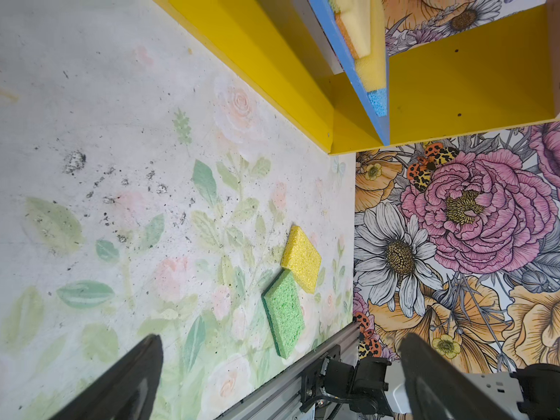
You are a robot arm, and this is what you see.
**Question:** Is the gripper to the right or left of the blue sponge at (x=377, y=96) in the image?
**Answer:** left

**Question:** Please state how far the yellow sponge at (x=300, y=258) has to travel left/right, up/down and forward/back, in directions relative to the camera, to get to the blue sponge at (x=377, y=96). Measure in cm.
**Answer:** 12 to the right; 25 up; 7 back

**Question:** In camera-relative terms, what left/right, up/down and forward/back movement carries the yellow sponge at (x=300, y=258) to the position of the green sponge at (x=280, y=297)? Measure in cm.
**Answer:** 3 to the left; 5 down; 6 back

